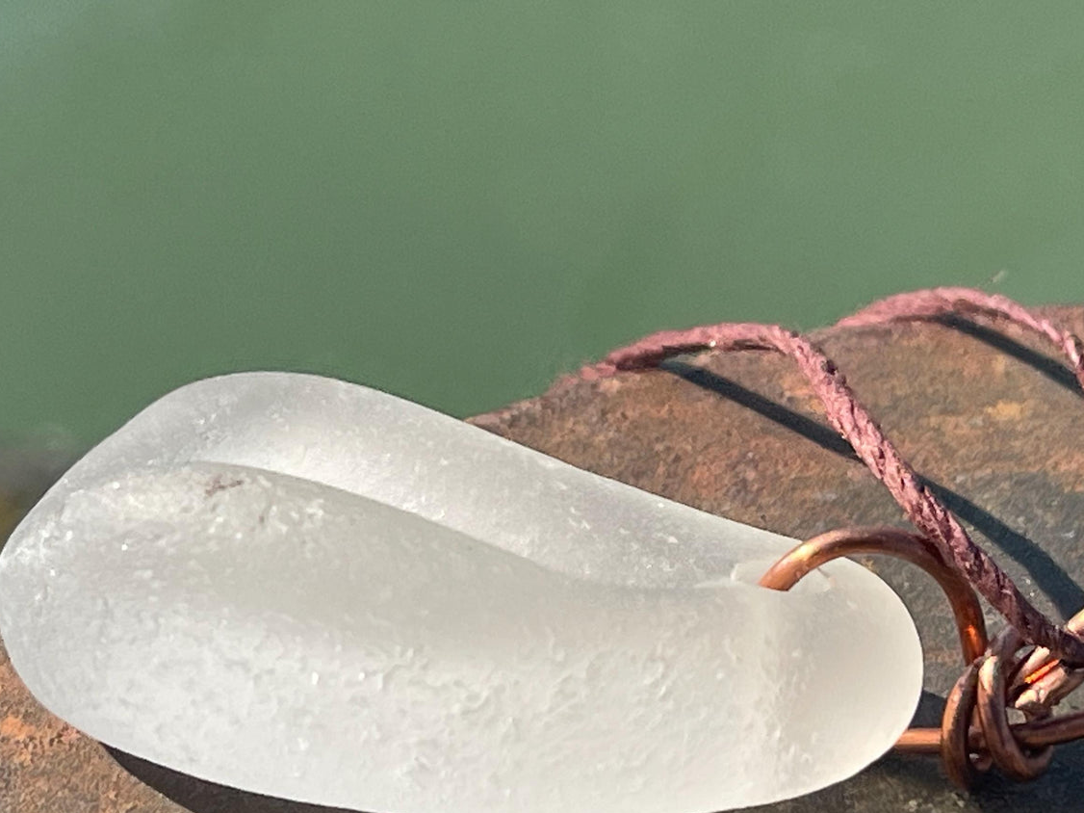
> how far between the copper wire loop at (1015, 665) and the white sea glass pendant at (434, 617)
I need it in inches.
approximately 1.0 in
> how far between the spot at pixel (126, 636) and the pink braided cord at (913, 484)
I need it in inches.
approximately 1.3 in
> how far between the spot at pixel (623, 616) and the spot at pixel (51, 747)
I need it in inches.
approximately 1.1 in
